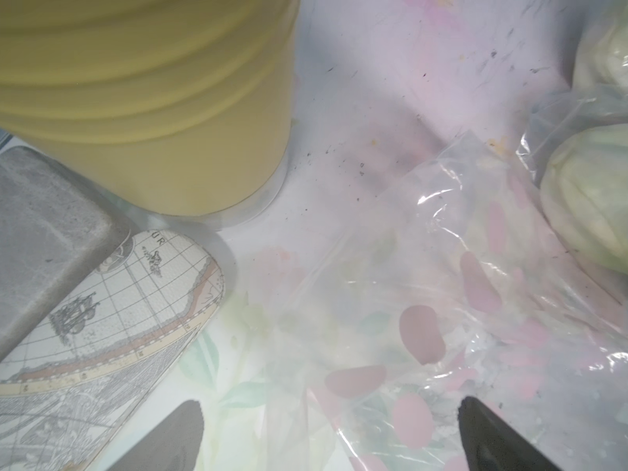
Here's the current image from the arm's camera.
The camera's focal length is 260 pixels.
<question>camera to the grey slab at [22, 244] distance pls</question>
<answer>Around 0.140 m.</answer>
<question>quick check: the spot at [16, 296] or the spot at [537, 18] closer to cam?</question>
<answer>The spot at [16, 296].</answer>
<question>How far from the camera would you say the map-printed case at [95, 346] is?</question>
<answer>Around 0.134 m.</answer>
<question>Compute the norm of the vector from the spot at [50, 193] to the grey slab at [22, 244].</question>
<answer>Around 0.027 m.</answer>
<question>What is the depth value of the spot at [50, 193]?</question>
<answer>Around 0.147 m.</answer>
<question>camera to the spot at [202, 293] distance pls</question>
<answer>Around 0.152 m.</answer>
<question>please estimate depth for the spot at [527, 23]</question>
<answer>Around 0.246 m.</answer>
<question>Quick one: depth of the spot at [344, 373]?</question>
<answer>Around 0.174 m.</answer>
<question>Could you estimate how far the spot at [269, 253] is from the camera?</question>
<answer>Around 0.186 m.</answer>
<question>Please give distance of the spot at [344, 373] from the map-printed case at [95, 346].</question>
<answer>Around 0.139 m.</answer>
